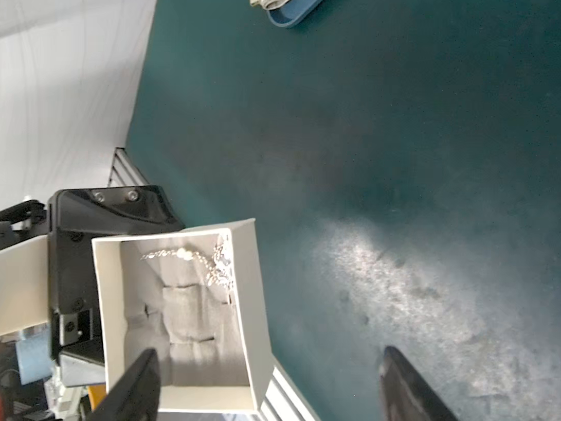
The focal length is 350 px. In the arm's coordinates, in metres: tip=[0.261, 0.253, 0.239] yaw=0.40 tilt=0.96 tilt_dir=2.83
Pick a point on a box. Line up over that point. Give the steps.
Box: pixel (165, 311)
Spot straight below the gripper: (493, 275)
Offset right in the image: about -0.091 m
Offset up in the image: about -0.006 m
Image right, in the arm's axes = (cos(yaw), sin(yaw)) = (cos(0.40), sin(0.40)) = (0.921, 0.389)
Image up, in the arm's axes = (-sin(yaw), cos(yaw)) = (-0.389, 0.921)
Move = offset right * image right + offset up * image up = -0.091 * (0.921, 0.389) + (-0.006) * (-0.389, 0.921) = (-0.081, -0.041) m
Goal = tip + move = (0.261, 0.253) + (-0.081, -0.041) = (0.180, 0.212) m
Distance to move = sqrt((-0.081)^2 + (-0.041)^2) = 0.091 m
Lined up before moving (within 0.02 m)? 0.091 >= 0.02, so no
